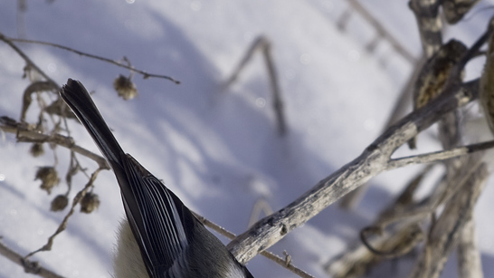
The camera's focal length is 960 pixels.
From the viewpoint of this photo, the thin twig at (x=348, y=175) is 33 cm away.
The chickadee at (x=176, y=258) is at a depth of 38 cm.
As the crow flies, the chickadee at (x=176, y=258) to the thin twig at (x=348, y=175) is 9 cm.
